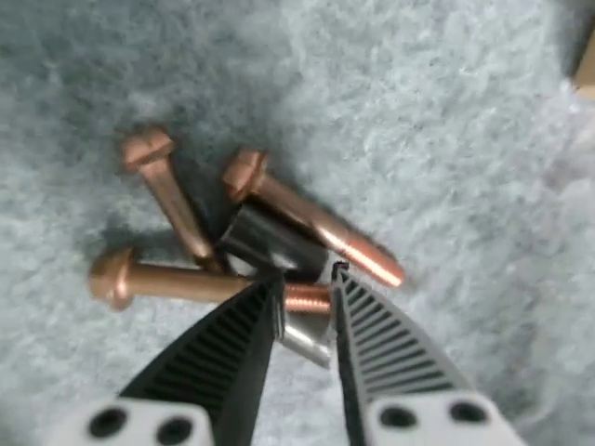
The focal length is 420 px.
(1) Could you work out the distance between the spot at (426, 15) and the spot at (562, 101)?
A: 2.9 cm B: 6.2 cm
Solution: B: 6.2 cm
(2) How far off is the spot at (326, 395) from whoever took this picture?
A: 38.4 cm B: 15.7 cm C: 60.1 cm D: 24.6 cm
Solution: B: 15.7 cm
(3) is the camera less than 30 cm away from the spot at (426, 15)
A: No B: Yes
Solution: B: Yes
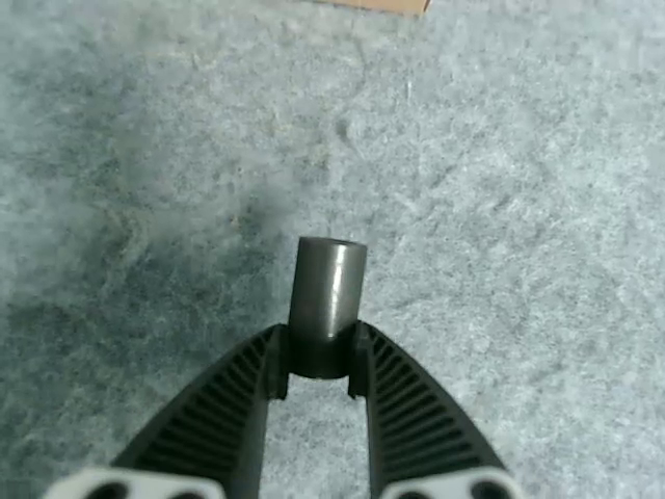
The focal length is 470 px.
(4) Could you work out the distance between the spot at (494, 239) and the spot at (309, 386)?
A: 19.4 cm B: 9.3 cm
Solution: B: 9.3 cm
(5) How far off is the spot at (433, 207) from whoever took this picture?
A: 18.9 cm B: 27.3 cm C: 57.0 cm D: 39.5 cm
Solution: A: 18.9 cm
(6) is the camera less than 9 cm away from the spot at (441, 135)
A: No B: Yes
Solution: A: No
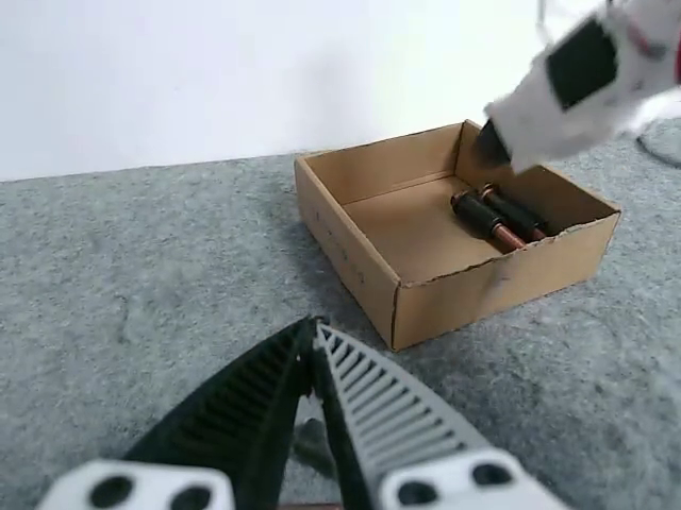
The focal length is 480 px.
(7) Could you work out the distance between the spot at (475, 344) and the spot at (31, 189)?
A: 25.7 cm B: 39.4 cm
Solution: B: 39.4 cm
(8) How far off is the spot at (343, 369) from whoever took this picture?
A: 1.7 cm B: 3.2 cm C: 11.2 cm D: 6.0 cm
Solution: C: 11.2 cm
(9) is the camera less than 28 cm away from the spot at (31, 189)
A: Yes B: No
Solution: B: No
